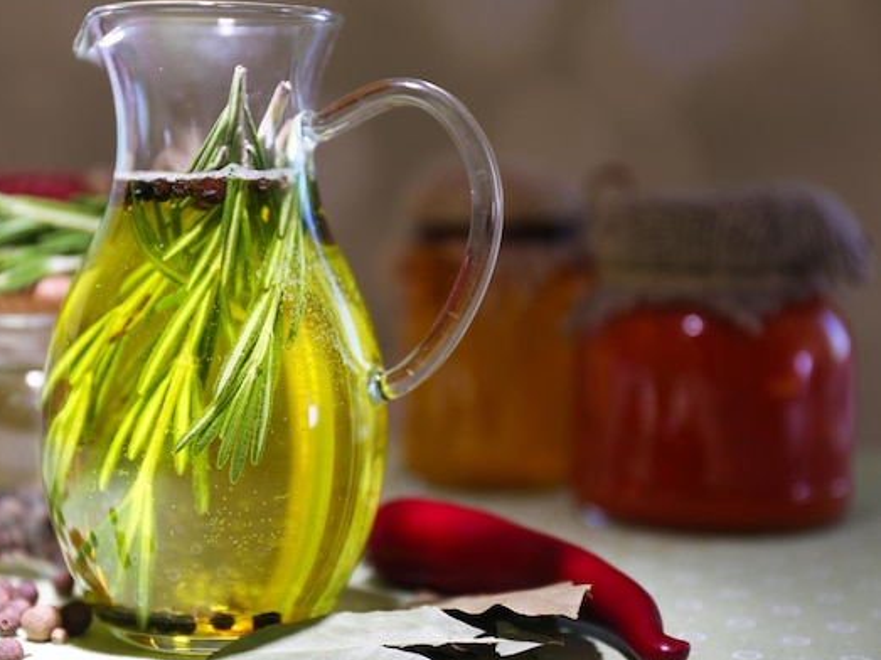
### Estimate how far from the lens the twine wrapped lid at pixel 723,250 is.
Options: 0.561 metres | 1.052 metres
0.561 metres

### Find out if the rosemary sprig in oil at pixel 196,330 is farther than 0.26 metres from the camera
Options: Yes | No
Yes

### distance from camera to the jar of red sauce at pixel 720,359?
Options: 1.101 metres | 0.562 metres | 2.157 metres
0.562 metres

### How far is the glass pitcher at pixel 229,330 from me, looking through this camera?
Options: 0.916 metres | 0.419 metres
0.419 metres

### If you measured straight from the glass pitcher at pixel 229,330 to the twine wrapped lid at pixel 723,250 with a ruler, what would you get?
Options: 0.391 metres | 0.189 metres
0.189 metres

### Depth-wise, which is further back, the surface at 797,507 or the surface at 497,536?
Options: the surface at 497,536 | the surface at 797,507
the surface at 797,507

